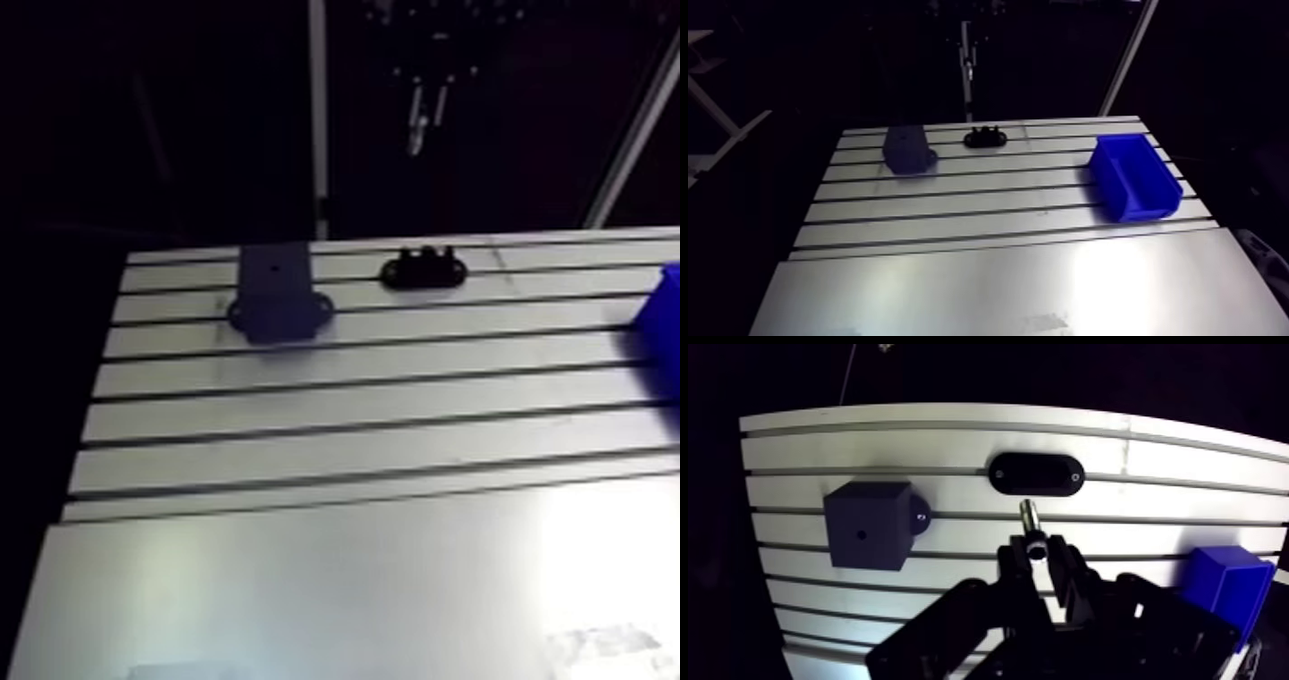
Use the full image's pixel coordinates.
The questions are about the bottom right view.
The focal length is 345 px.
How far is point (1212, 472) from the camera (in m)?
0.358
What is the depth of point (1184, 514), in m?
0.376
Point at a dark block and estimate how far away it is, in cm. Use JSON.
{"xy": [867, 523], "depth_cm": 31.4}
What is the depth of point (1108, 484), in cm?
36.8
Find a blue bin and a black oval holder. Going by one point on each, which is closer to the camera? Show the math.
Blue bin: at (1229, 582), depth ≈ 39.8 cm
Black oval holder: at (1037, 475), depth ≈ 35.2 cm
Comparison: 35.2 < 39.8
Closer to the camera: black oval holder
